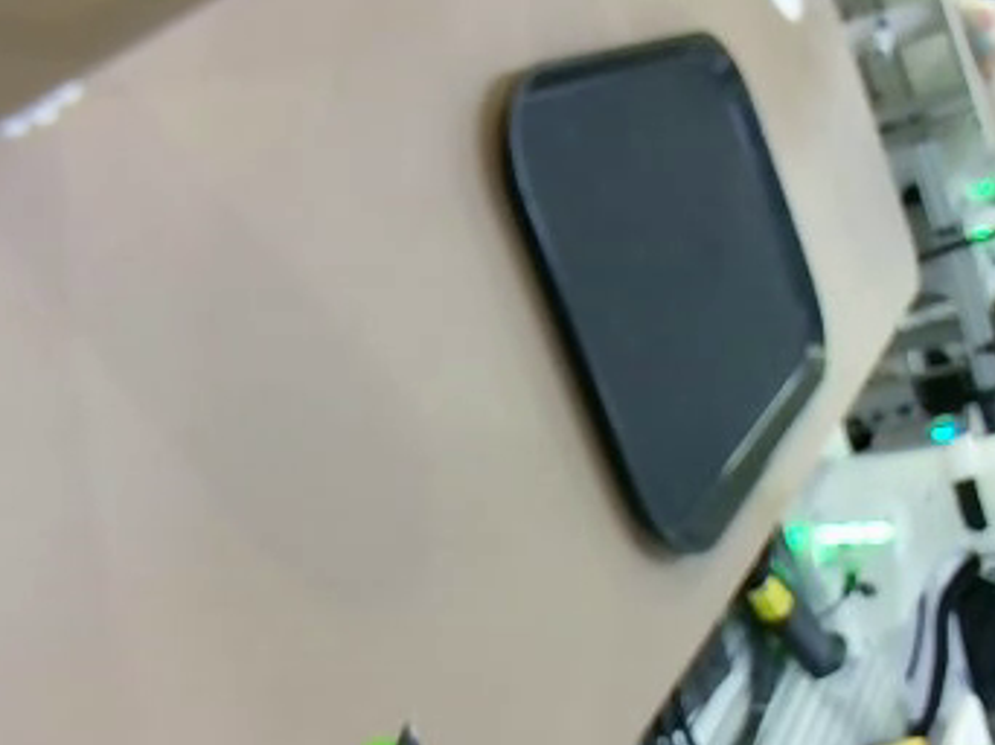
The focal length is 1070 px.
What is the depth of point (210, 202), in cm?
33.2
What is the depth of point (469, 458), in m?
0.423
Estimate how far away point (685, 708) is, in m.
0.792
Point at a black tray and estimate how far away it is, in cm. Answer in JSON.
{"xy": [650, 205], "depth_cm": 60.3}
